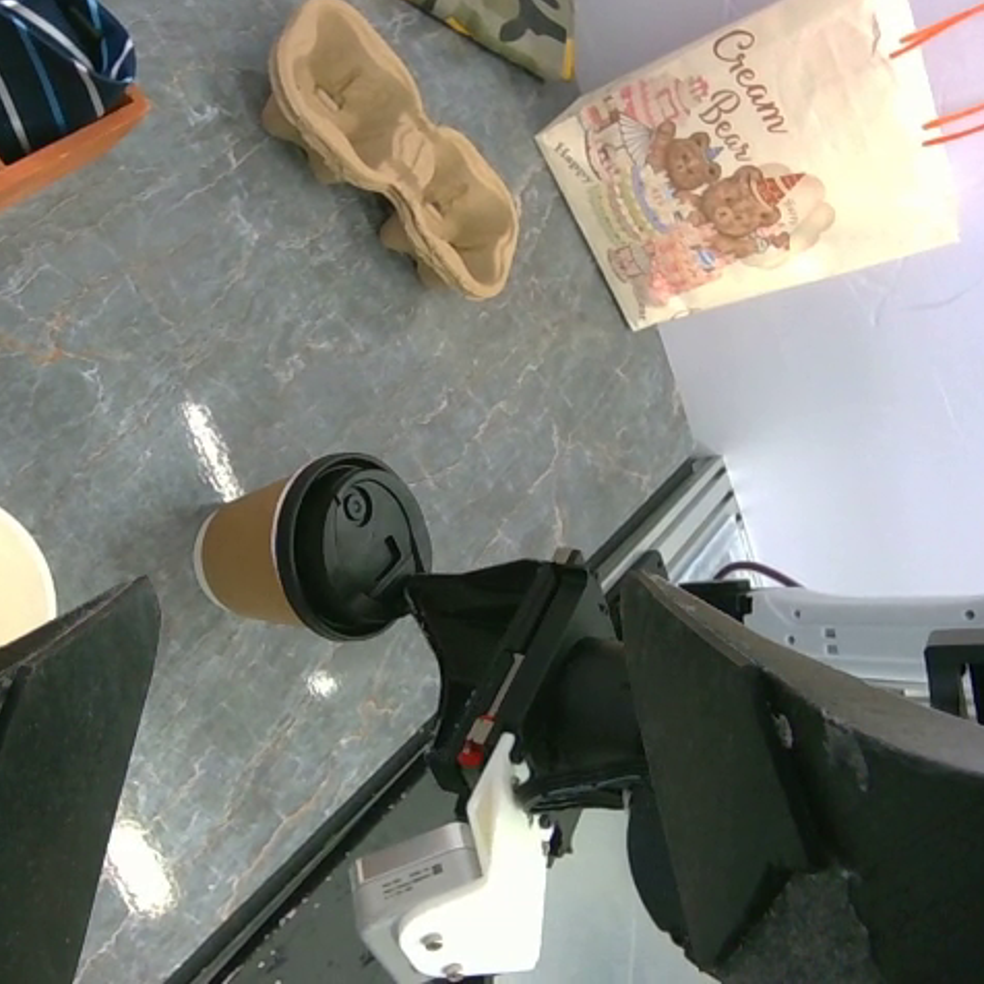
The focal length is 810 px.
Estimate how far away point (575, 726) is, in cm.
24.7
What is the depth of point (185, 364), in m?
0.443
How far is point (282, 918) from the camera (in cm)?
44.0
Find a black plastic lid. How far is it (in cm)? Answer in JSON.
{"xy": [350, 544], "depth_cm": 36.4}
